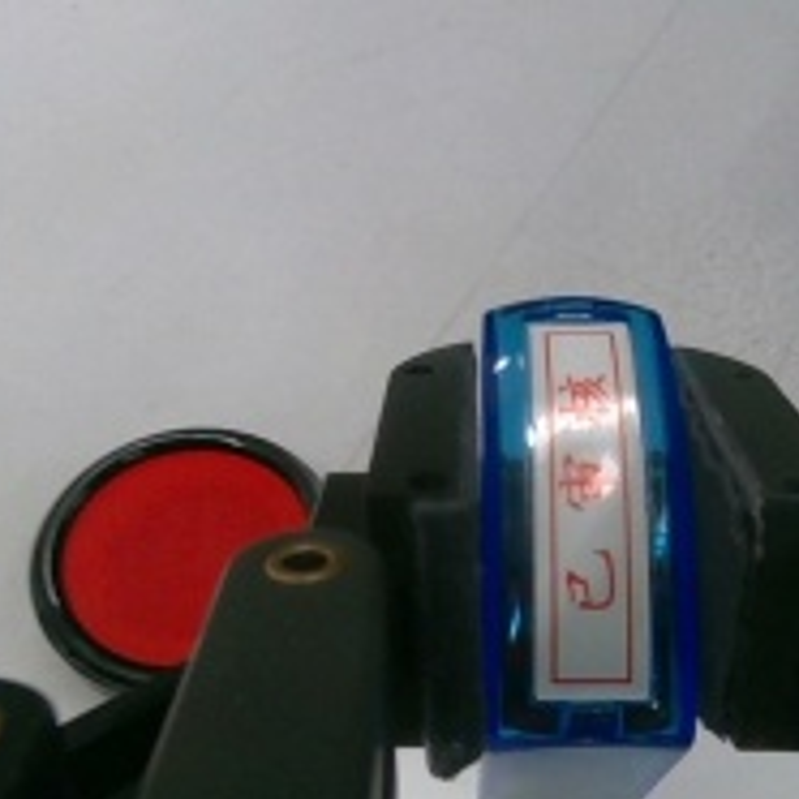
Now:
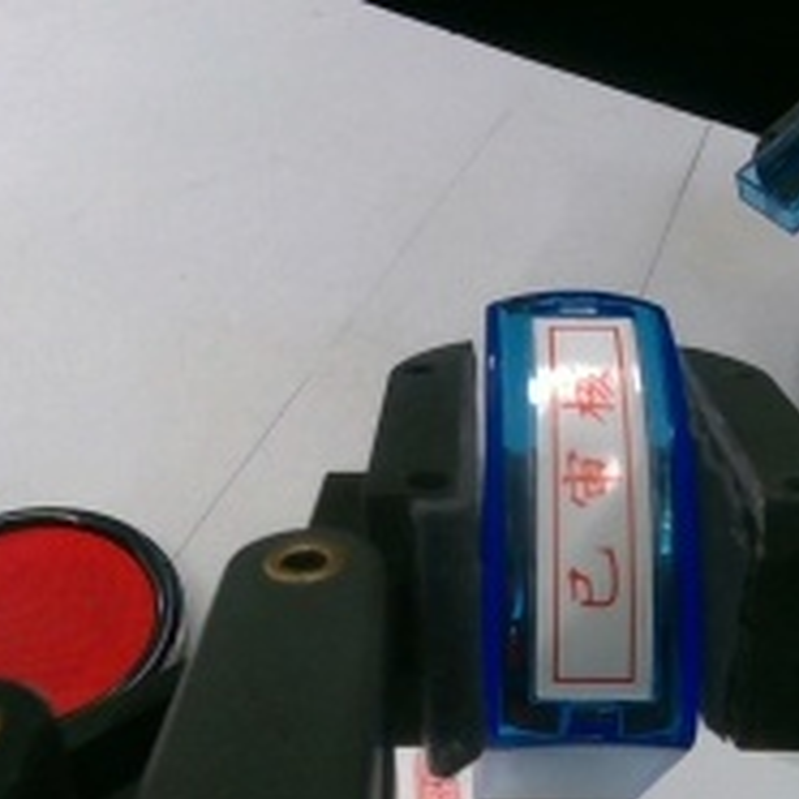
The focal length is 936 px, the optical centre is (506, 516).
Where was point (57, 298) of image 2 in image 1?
[216, 187]
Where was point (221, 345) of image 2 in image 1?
[386, 245]
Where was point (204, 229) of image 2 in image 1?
[369, 109]
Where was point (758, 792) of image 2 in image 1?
out of view
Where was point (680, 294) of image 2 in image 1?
out of view
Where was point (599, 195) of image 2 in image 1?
out of view
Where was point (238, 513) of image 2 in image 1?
hidden
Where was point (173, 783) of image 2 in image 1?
on the gripper
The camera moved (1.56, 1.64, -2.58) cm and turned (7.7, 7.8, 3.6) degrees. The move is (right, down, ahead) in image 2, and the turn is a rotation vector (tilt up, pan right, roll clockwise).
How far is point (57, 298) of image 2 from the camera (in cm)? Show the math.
Same point in image 1: (216, 187)
Lens distortion: small
Without the rotation = (216, 187) rotated by (-7.7, -7.8, -3.6) degrees = (66, 332)
Shift in y = 332 − 298 = 34 px
Pixels from centre = 332 − 516 = -184 px
Depth = (focal length × move down − pixels from centre × move ahead) ÷ shift = (936 × 1.64 − (-184) × (-2.58)) ÷ 34 = (1535.04 − 474.72) ÷ 34 = 1060.32 ÷ 34 = 31.2 cm
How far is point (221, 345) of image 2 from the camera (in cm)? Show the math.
Same point in image 1: (386, 245)
Lens distortion: small
Without the rotation = (386, 245) rotated by (-7.7, -7.8, -3.6) degrees = (246, 383)
Shift in y = 383 − 345 = 38 px
Pixels from centre = 383 − 516 = -133 px
Depth = (focal length × move down − pixels from centre × move ahead) ÷ shift = (936 × 1.64 − (-133) × (-2.58)) ÷ 38 = (1535.04 − 343.14) ÷ 38 = 1191.9 ÷ 38 = 31.4 cm
